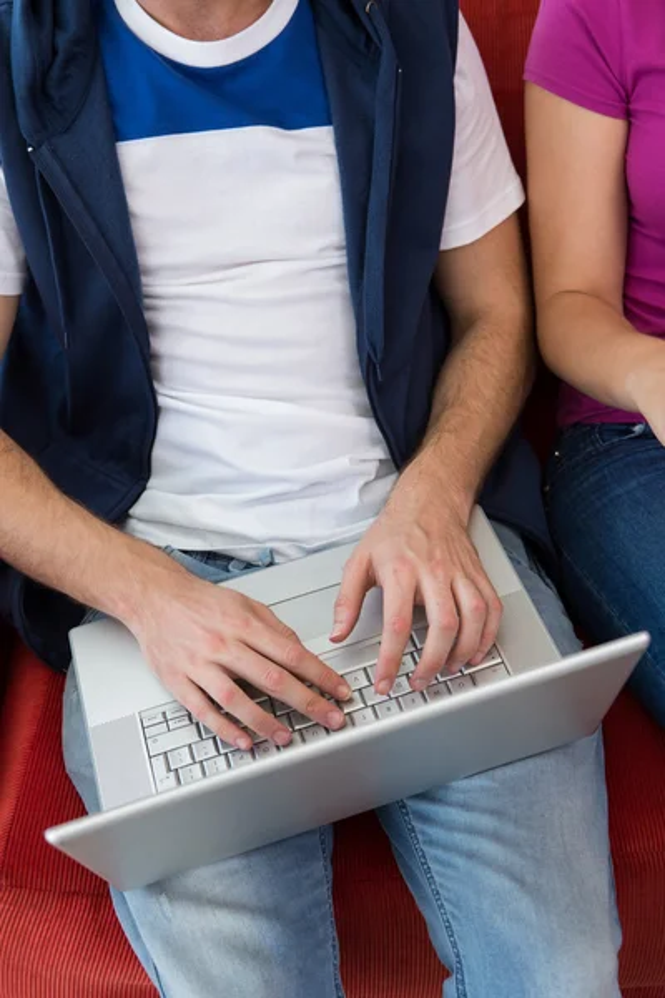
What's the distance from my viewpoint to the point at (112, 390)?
The camera is 118.1 centimeters from the point at (112, 390).
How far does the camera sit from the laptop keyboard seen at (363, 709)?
The laptop keyboard seen at (363, 709) sits about 101.5 centimeters away.
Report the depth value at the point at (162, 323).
115.8 centimeters.
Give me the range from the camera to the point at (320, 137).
Its depth is about 114.4 centimeters.
